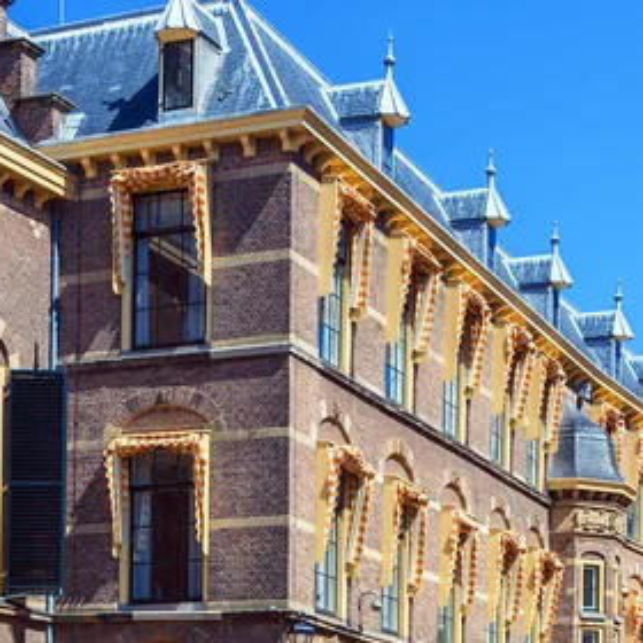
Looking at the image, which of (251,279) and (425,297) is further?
(425,297)

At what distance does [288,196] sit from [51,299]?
4.03 meters

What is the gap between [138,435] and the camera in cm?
3075

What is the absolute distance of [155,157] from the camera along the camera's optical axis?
3131 centimetres

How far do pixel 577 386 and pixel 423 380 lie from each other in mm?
11607

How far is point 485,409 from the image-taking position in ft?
132

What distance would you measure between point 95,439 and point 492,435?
1191 centimetres

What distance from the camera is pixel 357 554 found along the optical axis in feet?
106

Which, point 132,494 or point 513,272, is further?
point 513,272

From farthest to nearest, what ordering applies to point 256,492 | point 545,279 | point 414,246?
point 545,279 > point 414,246 > point 256,492

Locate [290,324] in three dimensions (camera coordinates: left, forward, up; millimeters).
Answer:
(453, 30137, -51)

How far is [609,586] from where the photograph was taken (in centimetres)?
4565

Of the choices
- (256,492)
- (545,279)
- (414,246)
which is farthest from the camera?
(545,279)

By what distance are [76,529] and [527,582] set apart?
14.8 meters

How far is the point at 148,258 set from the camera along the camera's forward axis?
31337 millimetres

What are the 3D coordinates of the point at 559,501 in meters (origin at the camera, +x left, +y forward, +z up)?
(-5.18, 45.05, -3.93)

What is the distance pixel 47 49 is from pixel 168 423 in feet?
25.7

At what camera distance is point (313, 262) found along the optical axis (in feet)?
102

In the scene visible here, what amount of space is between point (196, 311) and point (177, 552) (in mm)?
3627

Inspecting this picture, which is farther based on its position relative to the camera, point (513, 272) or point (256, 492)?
point (513, 272)

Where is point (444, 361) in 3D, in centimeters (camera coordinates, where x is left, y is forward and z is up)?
(-223, 3753, -73)

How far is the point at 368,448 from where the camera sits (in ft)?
110

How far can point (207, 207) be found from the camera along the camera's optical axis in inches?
1213
